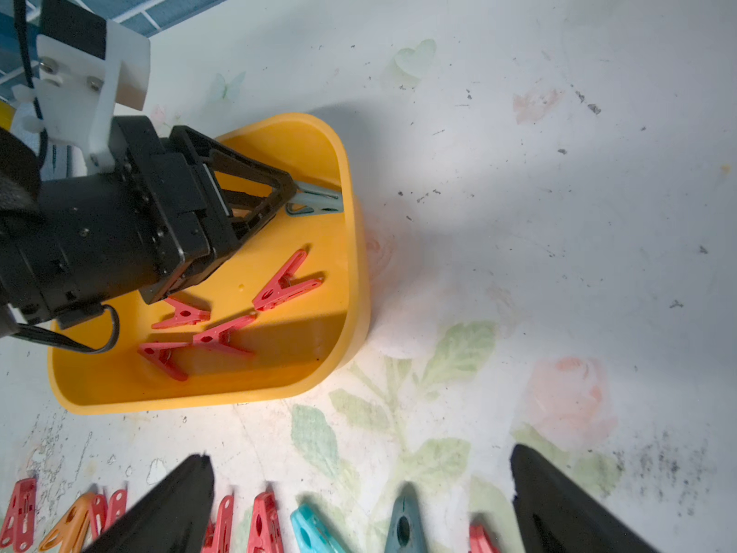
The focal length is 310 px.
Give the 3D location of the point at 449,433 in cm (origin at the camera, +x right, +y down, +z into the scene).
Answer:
(5.0, 9.2, 19.6)

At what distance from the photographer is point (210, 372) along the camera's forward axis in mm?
251

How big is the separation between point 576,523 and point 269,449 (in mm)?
210

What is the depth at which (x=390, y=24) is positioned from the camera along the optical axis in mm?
284

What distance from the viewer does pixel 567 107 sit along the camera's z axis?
22.4cm

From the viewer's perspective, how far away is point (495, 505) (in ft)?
0.593

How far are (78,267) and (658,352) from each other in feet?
0.963

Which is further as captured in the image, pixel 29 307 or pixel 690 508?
pixel 690 508

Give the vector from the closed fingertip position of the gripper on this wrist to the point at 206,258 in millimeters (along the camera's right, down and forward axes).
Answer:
(-78, -62, 61)

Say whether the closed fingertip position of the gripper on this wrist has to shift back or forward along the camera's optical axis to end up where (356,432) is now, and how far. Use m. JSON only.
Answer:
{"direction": "forward", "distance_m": 0.118}

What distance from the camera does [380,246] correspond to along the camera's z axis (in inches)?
9.35

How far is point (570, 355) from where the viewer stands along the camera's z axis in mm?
189

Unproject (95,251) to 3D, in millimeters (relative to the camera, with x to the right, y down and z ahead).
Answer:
(-122, -10, 133)

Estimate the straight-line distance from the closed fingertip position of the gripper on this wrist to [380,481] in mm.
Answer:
128

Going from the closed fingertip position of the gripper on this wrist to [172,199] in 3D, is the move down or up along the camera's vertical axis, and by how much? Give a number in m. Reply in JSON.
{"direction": "up", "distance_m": 0.087}

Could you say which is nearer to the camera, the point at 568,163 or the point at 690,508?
the point at 690,508

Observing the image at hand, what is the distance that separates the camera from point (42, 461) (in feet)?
0.935

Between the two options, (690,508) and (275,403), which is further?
(275,403)

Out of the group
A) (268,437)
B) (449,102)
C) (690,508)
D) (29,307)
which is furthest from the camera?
(449,102)

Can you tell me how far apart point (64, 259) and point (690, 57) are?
0.362 meters

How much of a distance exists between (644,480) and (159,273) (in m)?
0.273

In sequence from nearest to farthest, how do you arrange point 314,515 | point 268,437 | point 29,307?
point 29,307 < point 314,515 < point 268,437

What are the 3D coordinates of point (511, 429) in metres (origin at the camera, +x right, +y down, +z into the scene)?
(0.085, 0.086, 0.188)

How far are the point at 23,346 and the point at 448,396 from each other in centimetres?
46.2

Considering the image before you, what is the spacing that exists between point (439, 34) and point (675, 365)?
0.888 ft

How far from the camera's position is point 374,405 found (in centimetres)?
21.2

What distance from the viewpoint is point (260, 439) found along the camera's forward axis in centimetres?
22.9
